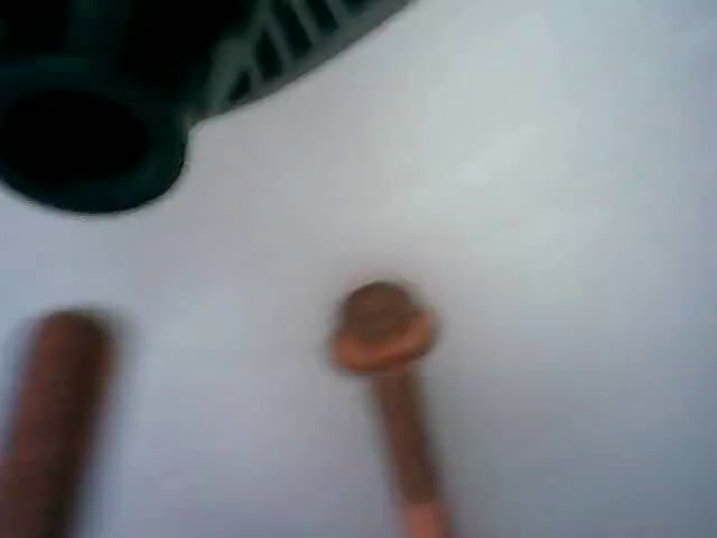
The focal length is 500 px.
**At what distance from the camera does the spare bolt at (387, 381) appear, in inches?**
Its depth is about 3.6 inches.

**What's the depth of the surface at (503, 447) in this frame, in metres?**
Estimated at 0.105 metres.

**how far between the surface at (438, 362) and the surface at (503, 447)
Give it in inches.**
About 1.0 inches.

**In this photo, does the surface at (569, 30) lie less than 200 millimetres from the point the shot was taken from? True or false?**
true

